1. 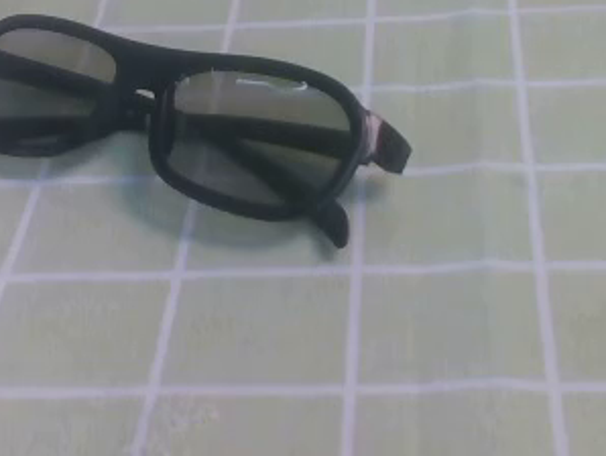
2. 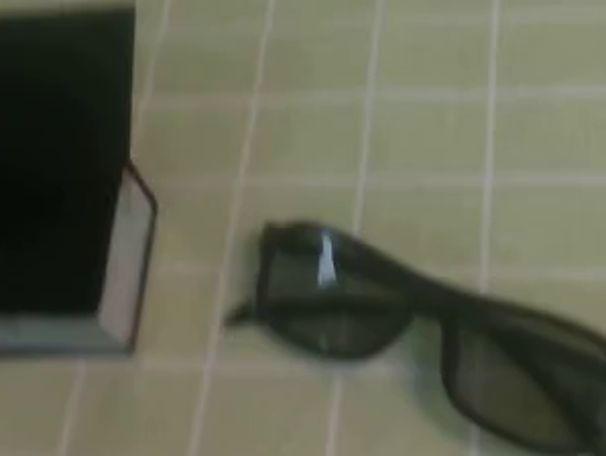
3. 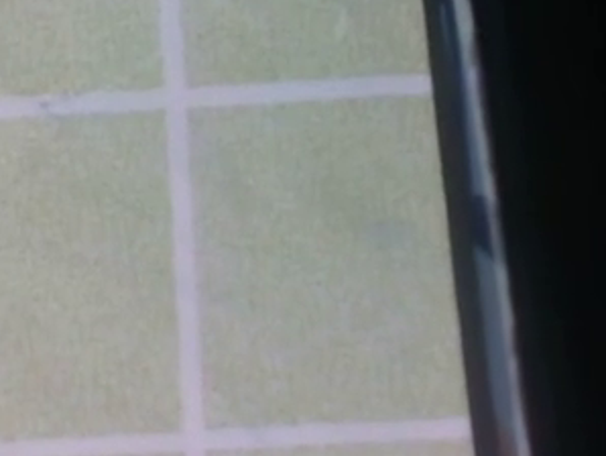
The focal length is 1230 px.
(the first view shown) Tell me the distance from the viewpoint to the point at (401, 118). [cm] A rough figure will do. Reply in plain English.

It's about 39 centimeters away.

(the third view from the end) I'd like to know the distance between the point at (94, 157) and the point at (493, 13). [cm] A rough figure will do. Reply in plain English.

About 15 centimeters apart.

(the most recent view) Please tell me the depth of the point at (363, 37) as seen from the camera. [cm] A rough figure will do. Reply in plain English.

Somewhere near 17 centimeters.

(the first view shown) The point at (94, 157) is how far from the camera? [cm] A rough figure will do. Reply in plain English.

Roughly 39 centimeters from the viewpoint.

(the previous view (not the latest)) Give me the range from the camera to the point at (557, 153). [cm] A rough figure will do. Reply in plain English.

Roughly 47 centimeters.

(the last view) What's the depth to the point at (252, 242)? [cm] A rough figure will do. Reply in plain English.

17 centimeters.

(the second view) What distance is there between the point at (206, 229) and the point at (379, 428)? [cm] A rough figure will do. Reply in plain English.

Straight line: 11 centimeters.

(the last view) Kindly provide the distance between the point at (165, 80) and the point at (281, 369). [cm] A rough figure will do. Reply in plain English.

4 centimeters

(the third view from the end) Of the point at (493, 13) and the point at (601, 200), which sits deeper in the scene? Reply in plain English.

The point at (493, 13) is deeper.

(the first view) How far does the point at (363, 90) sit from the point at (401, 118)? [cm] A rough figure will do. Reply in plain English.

Around 2 centimeters.

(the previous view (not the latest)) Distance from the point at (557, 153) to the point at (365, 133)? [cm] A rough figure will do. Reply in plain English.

Just about 8 centimeters.

